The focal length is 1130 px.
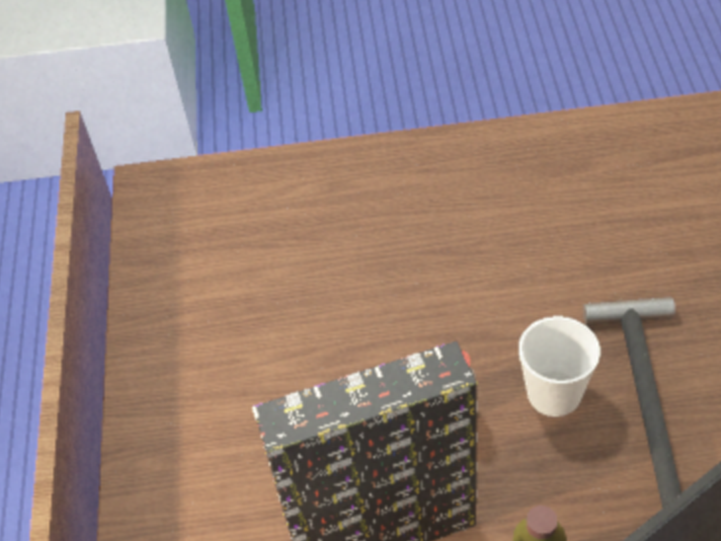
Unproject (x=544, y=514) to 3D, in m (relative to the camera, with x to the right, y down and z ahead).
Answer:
(0.181, 0.241, 1.108)

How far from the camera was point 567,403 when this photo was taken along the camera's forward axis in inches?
51.78

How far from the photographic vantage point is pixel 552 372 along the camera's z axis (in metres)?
1.38

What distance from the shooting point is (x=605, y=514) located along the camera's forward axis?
1260mm

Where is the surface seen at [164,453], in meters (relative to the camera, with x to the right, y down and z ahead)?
(-0.233, 0.218, 1.356)

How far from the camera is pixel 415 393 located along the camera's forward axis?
1031 millimetres

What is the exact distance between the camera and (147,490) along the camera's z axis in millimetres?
1326

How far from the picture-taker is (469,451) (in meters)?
1.13

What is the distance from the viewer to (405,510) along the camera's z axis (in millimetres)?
1178

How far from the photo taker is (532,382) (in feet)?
4.24

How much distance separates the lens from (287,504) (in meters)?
1.09

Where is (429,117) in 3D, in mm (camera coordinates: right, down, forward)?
(181, -400, 2958)
